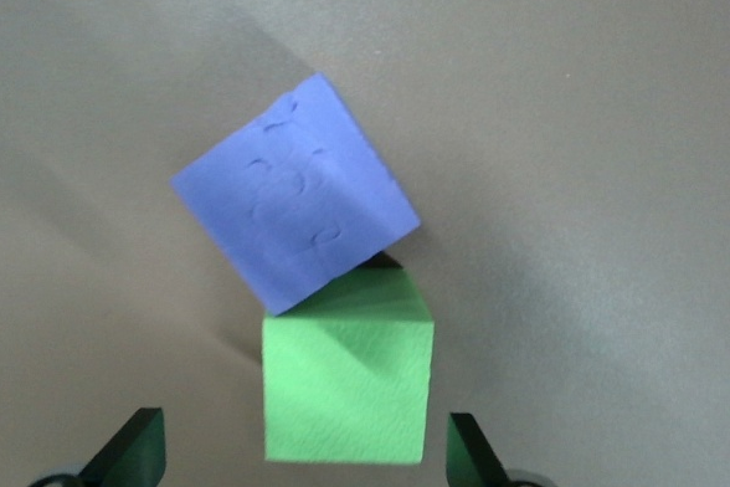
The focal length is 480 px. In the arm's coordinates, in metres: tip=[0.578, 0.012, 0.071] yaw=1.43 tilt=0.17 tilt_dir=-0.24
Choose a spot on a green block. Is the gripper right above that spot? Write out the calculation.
Green block: pixel (348, 382)
Where the gripper would land: (309, 409)
Gap right in the picture: about 0.014 m
Gap up in the picture: about 0.012 m
Picture right, in the arm's axes = (cos(yaw), sin(yaw)) = (cos(1.43), sin(1.43)) = (0.140, 0.990)
Picture up, in the arm's axes = (-sin(yaw), cos(yaw)) = (-0.990, 0.140)
Move = gap right * picture right + gap up * picture up = 0.014 * (0.140, 0.990) + 0.012 * (-0.990, 0.140) = (-0.010, 0.016) m
New position = tip + move = (0.578, 0.012) + (-0.010, 0.016) = (0.568, 0.028) m
Length of the move = sqrt((-0.010)^2 + 0.016^2) = 0.019 m
Lined up (within 0.02 m)? 0.019 < 0.02, so yes
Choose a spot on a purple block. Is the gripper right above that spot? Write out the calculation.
Purple block: pixel (296, 195)
Where the gripper would land: (309, 409)
Gap right in the picture: about -0.002 m
Gap up in the picture: about 0.081 m
Picture right, in the arm's axes = (cos(yaw), sin(yaw)) = (cos(1.43), sin(1.43)) = (0.140, 0.990)
Picture up, in the arm's axes = (-sin(yaw), cos(yaw)) = (-0.990, 0.140)
Move = gap right * picture right + gap up * picture up = -0.002 * (0.140, 0.990) + 0.081 * (-0.990, 0.140) = (-0.080, 0.009) m
New position = tip + move = (0.578, 0.012) + (-0.080, 0.009) = (0.498, 0.021) m
Length of the move = sqrt((-0.080)^2 + 0.009^2) = 0.081 m
Lined up (within 0.02 m)? 0.081 >= 0.02, so no
